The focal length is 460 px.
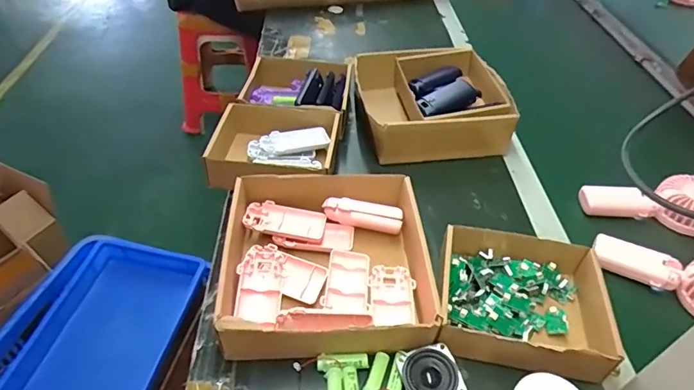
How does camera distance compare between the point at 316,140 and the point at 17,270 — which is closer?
the point at 316,140

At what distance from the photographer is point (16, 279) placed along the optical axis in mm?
886

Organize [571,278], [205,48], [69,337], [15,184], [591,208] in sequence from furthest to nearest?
1. [205,48]
2. [15,184]
3. [69,337]
4. [591,208]
5. [571,278]

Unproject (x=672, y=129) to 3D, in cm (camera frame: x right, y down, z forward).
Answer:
(55.4, -11.2, 77.7)

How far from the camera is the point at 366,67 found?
0.76 metres

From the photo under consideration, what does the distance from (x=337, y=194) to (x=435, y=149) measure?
0.18 m

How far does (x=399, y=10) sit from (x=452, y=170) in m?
0.52

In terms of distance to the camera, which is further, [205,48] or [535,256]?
[205,48]

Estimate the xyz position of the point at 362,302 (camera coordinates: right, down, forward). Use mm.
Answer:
(17, 115, 491)

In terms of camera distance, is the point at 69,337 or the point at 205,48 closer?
the point at 69,337

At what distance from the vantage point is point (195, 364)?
17.49 inches

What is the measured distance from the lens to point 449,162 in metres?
0.68

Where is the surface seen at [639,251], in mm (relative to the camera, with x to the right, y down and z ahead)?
(354, 69, 553)

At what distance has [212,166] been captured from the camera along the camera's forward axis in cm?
59.0

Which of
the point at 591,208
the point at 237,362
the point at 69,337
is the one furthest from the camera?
the point at 69,337

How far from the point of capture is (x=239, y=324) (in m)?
0.41

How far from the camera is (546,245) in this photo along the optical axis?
52.6cm

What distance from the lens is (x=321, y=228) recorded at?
0.55 meters

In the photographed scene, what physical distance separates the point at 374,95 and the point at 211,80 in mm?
1314

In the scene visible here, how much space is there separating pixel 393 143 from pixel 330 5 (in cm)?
53.5

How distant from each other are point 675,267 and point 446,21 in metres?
0.67

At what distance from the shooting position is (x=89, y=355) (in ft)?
2.85

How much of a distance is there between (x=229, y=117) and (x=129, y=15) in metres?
2.20
